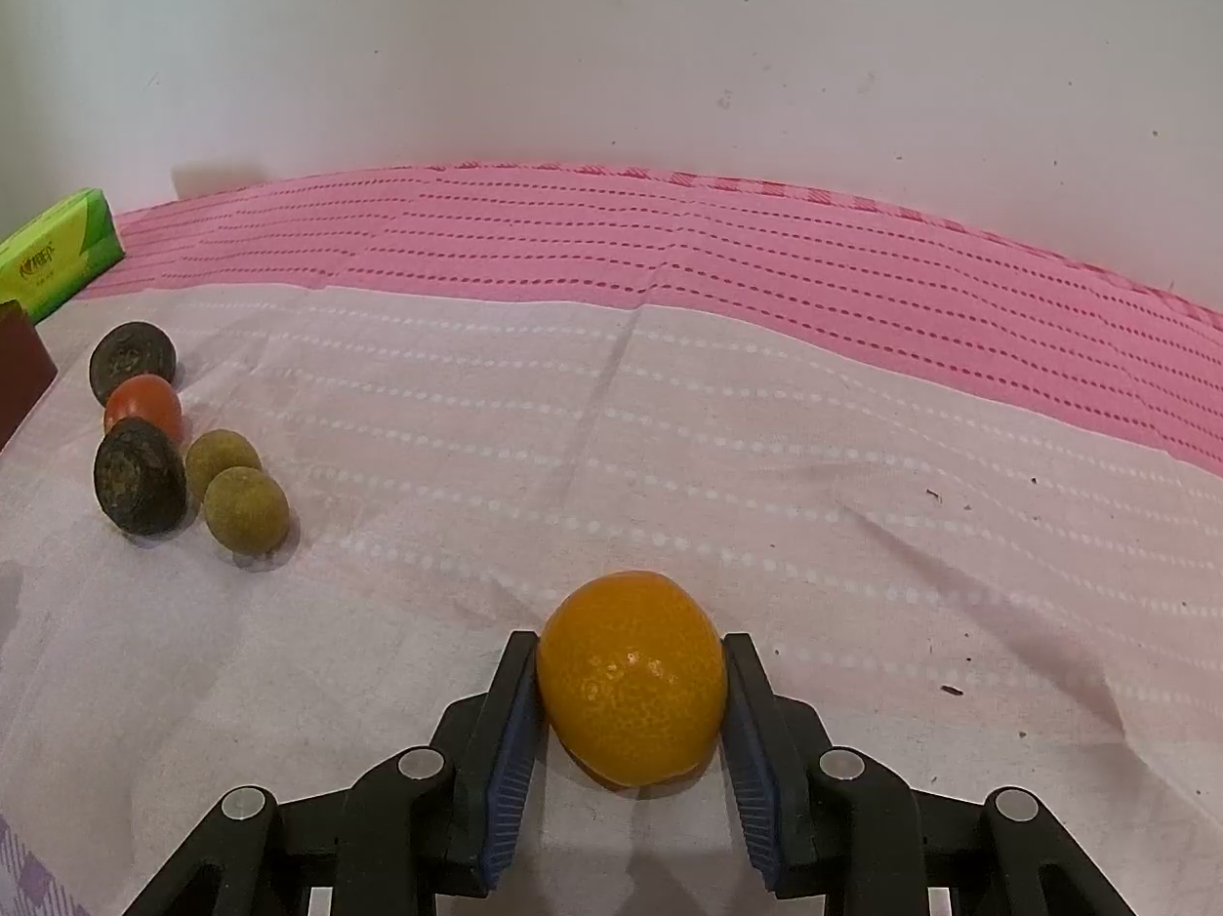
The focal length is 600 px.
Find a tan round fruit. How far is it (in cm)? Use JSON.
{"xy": [245, 505], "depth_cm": 13.1}
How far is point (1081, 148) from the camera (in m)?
0.222
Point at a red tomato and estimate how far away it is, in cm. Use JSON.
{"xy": [147, 395], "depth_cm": 15.5}
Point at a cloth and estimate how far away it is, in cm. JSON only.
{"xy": [1048, 527], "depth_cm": 15.1}
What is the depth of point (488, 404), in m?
0.183
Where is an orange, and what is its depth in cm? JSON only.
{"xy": [631, 668], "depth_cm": 10.0}
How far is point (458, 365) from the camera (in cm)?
19.6
